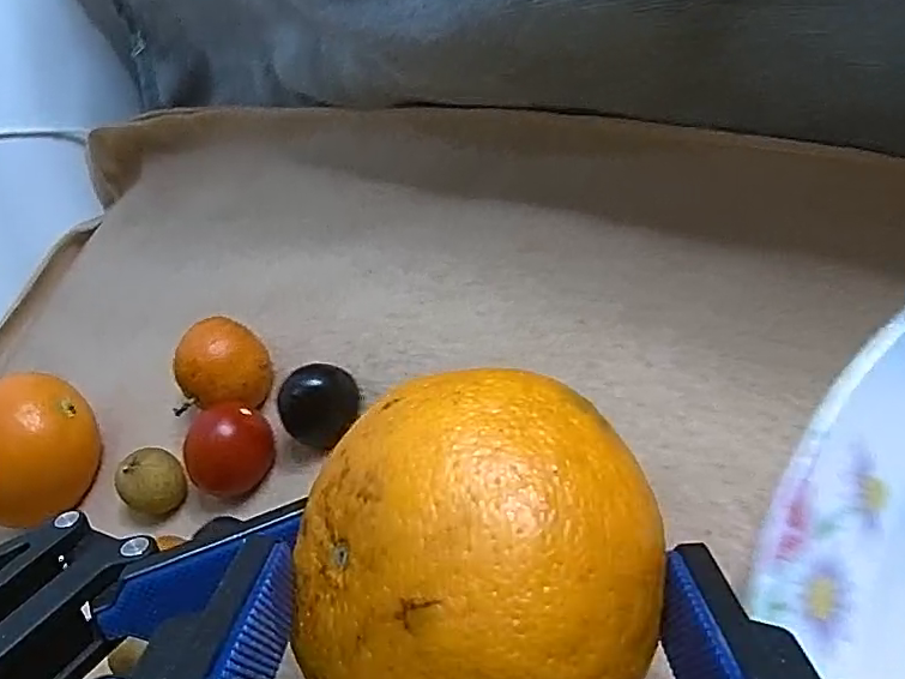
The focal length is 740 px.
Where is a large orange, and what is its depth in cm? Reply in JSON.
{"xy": [478, 547], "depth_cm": 9.9}
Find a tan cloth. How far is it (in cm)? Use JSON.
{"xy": [692, 276], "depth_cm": 20.6}
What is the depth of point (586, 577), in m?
0.099
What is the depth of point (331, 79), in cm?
29.3
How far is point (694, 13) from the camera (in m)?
0.164
